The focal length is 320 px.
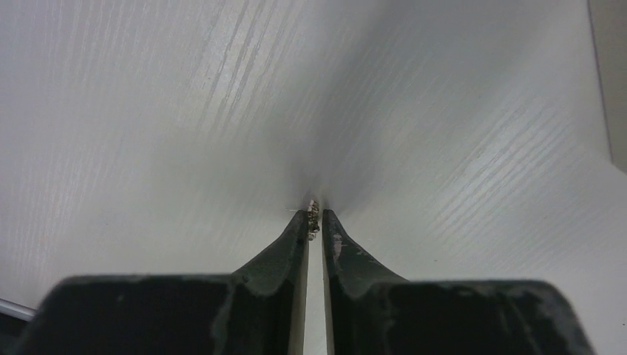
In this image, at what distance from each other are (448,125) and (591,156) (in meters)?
0.062

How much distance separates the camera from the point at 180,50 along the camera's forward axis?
0.379 feet

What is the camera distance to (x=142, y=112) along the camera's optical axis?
128 mm

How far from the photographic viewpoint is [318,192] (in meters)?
0.144

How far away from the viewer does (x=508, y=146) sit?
0.424ft

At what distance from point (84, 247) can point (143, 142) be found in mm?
78

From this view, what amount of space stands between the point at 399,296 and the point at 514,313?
1.1 cm

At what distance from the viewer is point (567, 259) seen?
0.158m

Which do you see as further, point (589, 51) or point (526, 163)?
point (526, 163)

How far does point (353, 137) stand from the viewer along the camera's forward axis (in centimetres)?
13.0

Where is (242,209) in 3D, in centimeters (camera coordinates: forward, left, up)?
(15.0, 3.6, -1.5)

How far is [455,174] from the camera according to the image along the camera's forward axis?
0.137 metres

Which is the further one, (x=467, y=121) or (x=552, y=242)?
(x=552, y=242)

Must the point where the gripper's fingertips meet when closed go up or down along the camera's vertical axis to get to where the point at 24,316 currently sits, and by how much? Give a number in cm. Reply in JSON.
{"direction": "down", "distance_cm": 6.7}

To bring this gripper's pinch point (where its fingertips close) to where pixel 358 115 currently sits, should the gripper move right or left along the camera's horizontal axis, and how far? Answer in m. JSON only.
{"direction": "right", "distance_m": 0.018}

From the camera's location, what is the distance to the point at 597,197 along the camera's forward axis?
0.140 meters

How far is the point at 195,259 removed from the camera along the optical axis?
0.167 m

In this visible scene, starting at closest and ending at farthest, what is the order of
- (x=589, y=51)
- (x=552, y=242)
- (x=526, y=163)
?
(x=589, y=51)
(x=526, y=163)
(x=552, y=242)

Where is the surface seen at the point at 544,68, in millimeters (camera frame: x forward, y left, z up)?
(114, -81, 40)

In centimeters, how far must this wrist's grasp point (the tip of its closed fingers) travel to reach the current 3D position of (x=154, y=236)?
8.3

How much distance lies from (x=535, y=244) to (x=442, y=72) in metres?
0.101

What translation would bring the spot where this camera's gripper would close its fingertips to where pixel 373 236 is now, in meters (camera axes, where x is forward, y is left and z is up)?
(0.006, -0.028, -0.009)

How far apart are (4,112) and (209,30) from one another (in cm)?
9.6

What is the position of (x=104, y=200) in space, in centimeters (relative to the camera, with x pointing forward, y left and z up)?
(15.0, 10.2, -1.0)

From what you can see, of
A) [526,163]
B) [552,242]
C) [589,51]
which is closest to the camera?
[589,51]

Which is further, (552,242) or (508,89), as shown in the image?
(552,242)
